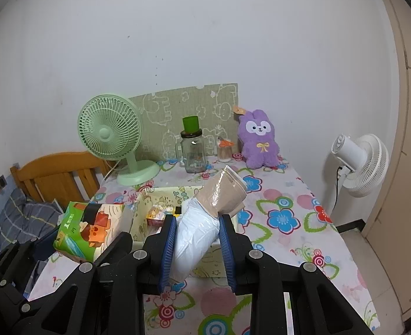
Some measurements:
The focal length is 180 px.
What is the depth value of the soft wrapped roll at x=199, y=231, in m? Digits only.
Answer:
0.111
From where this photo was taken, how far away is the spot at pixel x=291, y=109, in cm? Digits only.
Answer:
65.6
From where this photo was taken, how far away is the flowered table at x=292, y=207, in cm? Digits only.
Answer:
40.8
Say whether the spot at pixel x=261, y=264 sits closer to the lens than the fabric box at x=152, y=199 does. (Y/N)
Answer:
Y
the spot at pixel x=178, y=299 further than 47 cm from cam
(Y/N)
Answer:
N
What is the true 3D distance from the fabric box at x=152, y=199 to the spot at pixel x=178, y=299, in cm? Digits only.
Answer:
21.7
